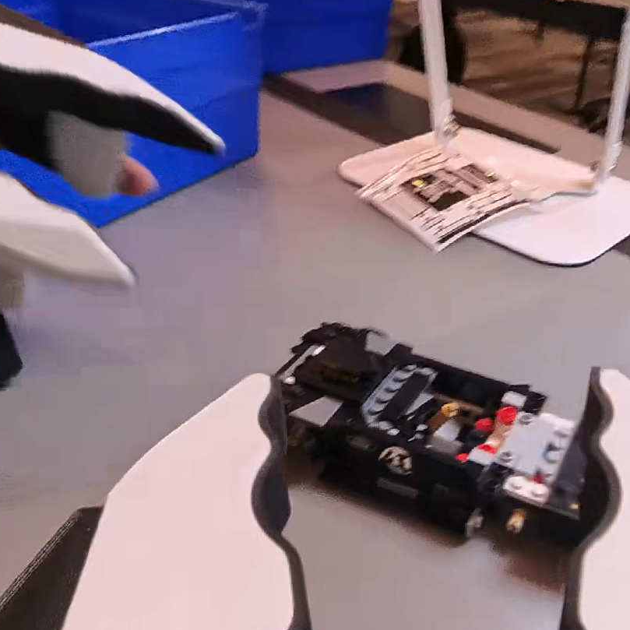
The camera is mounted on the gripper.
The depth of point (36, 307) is 371 millimeters.
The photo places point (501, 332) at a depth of 336 millimeters.
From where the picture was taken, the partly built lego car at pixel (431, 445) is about 233 millimeters away.
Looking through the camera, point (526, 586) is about 200 millimeters away.
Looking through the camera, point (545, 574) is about 204 millimeters away.
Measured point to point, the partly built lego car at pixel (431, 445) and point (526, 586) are 63 millimeters apart.
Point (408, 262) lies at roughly 405 millimeters from the camera.
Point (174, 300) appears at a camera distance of 374 millimeters.
